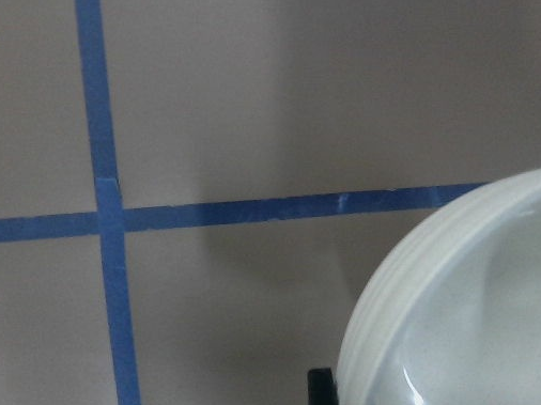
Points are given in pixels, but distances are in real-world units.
Judging from the image, how far is the spot at (105,31) from the spot at (15,268)? 10.8 cm
Not the pixel distance, the real one: how far is the spot at (454,119) from the spot at (510,58)? 3.8 cm
Is the spot at (510,58) out past 13 cm from the camera? yes
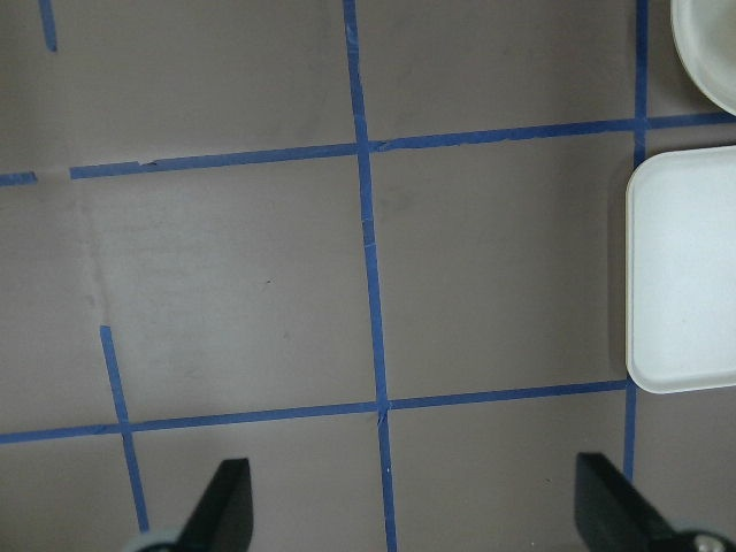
Judging from the image, how far is the spot at (541,215) from the spot at (355,145)? 17.2 cm
Not the pixel distance, the real one: how far is the spot at (38,518) from the spot at (278,171)? 42.2 cm
Is the spot at (355,145) out past 20 cm from the camera? yes
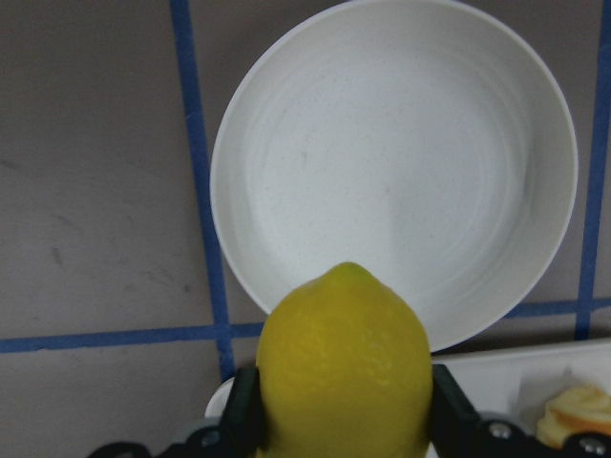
Judging from the image, how far is the spot at (358,126) from the spot at (420,240)? 7.8 cm
Not the pixel distance, the real one: how far is the spot at (133,184) from the spot at (426,419)? 20.1 cm
Is the spot at (358,126) out past 10 cm from the camera? yes
